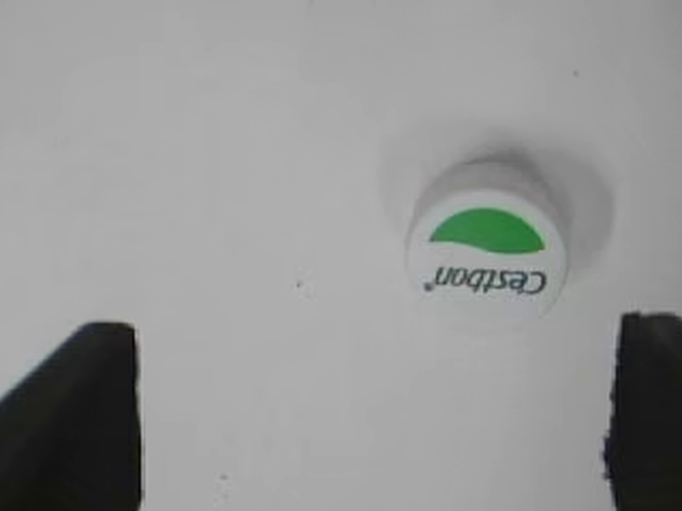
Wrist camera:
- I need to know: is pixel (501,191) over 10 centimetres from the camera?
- Yep
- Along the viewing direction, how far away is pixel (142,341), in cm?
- The camera is 23.2 centimetres from pixel (142,341).
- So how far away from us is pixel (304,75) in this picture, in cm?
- 20.0 centimetres or so.
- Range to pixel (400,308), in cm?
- Close to 21.6 centimetres.
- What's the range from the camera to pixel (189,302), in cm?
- Maybe 22.6 centimetres.
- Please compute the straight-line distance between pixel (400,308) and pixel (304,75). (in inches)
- Around 2.0 inches, point to point.
